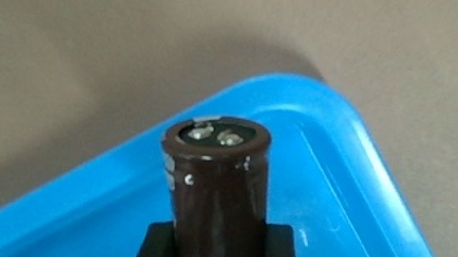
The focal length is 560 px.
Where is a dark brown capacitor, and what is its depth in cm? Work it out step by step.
Location: (215, 153)
Edge pixels: (176, 237), (263, 237)
Size in the image = 263 - 176 = 87 px
Physical size ≈ 2.4 cm
Distance from the camera = focal length × physical size / size in the image = 560 × 2.4 / 87 = 15.4 cm
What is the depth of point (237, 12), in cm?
23.8
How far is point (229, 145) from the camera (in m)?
0.154
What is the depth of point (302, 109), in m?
0.211
